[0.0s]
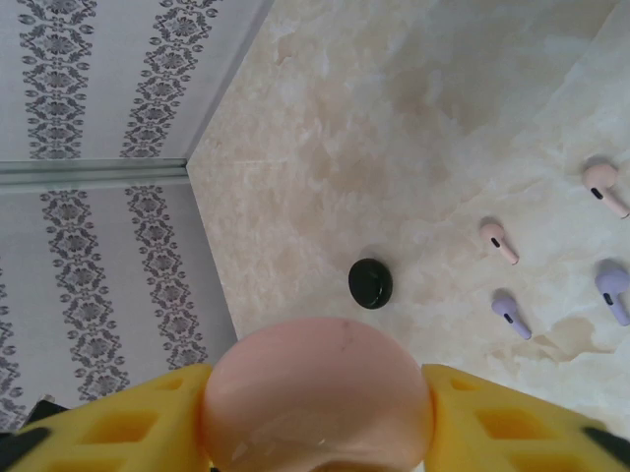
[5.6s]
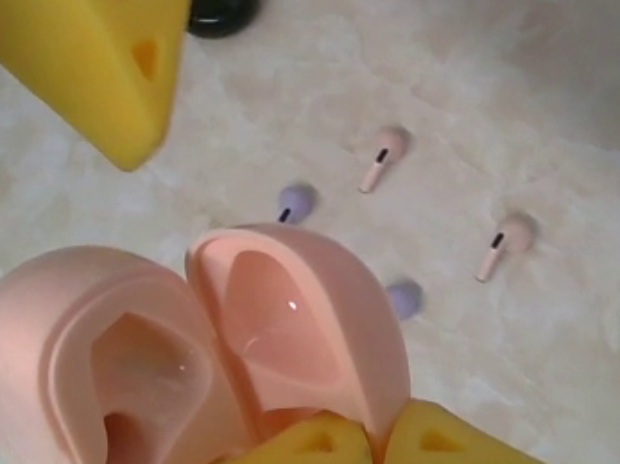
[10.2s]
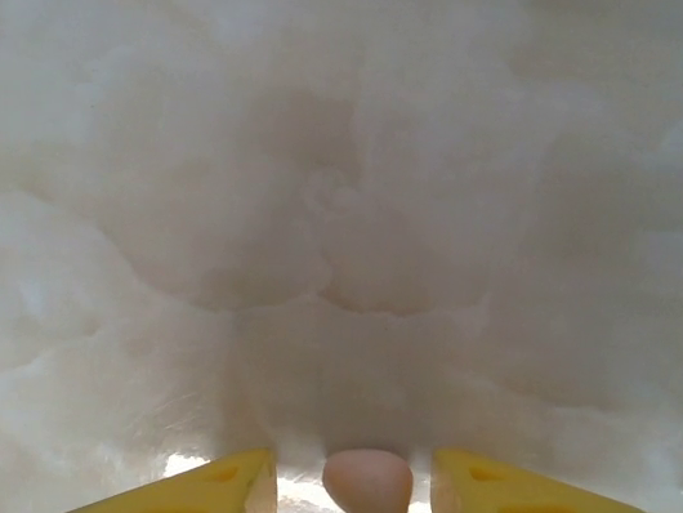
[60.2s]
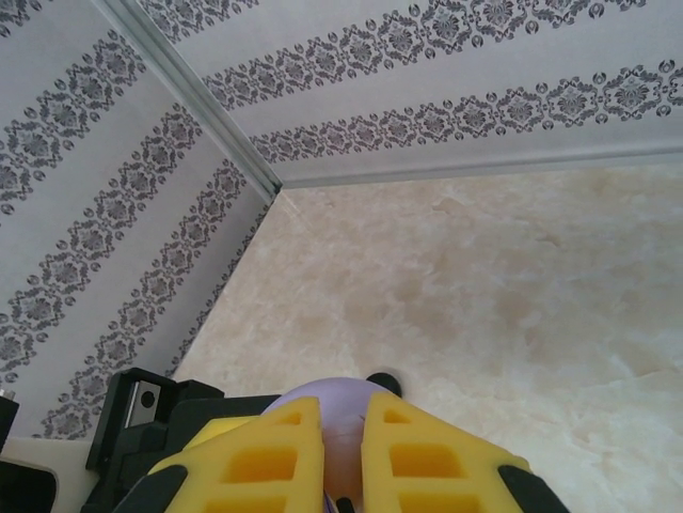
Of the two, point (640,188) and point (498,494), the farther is point (640,188).
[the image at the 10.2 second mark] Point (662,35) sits 8.1 centimeters from the camera.
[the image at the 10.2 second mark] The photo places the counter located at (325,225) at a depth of 9.0 centimeters.
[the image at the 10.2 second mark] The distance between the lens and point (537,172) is 8.6 centimeters.
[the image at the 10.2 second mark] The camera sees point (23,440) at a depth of 10.1 centimeters.
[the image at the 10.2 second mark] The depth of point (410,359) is 9.3 centimeters.
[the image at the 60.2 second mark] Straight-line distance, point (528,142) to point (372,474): 60.1 centimeters.
